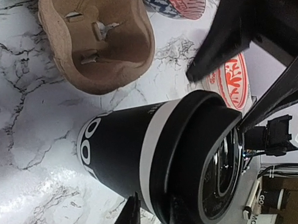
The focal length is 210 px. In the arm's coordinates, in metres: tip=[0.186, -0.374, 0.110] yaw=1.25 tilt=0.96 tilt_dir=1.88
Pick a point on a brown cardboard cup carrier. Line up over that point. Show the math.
Brown cardboard cup carrier: at (95, 26)
Going straight down, the gripper lands at: (154, 204)
Offset right in the picture ≈ 0.028 m (measured parallel to the ground, though from here the point appears left of the landing spot)
Offset up in the picture ≈ 0.129 m
Picture right, in the arm's axes = (cos(yaw), sin(yaw)) = (cos(1.25), sin(1.25)) = (0.315, 0.949)
Picture up, in the arm's axes = (-sin(yaw), cos(yaw)) = (-0.949, 0.315)
Move = offset right * picture right + offset up * picture up = 0.028 * (0.315, 0.949) + 0.129 * (-0.949, 0.315) = (-0.114, 0.067) m
Goal = tip + move = (0.186, -0.374) + (-0.114, 0.067) = (0.072, -0.307) m
Distance to move = sqrt((-0.114)^2 + 0.067^2) = 0.132 m
Lined up before the move (within 0.02 m)? 0.132 >= 0.02, so no
